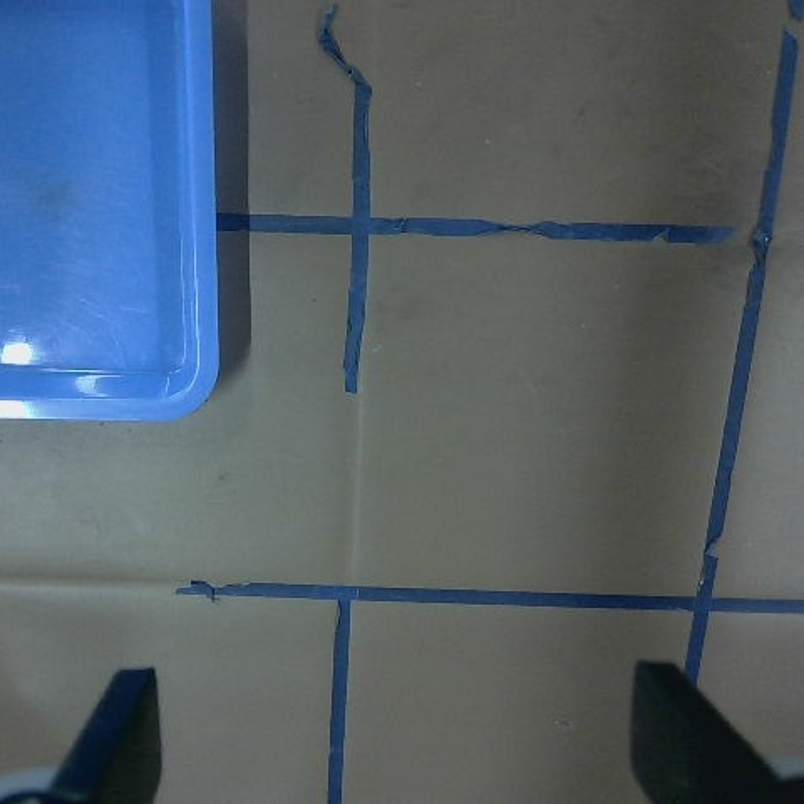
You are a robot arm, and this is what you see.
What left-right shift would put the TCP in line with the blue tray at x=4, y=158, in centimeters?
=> left 20.5 cm
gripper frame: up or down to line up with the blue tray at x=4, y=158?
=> up
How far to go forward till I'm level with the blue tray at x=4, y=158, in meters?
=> 0.314 m
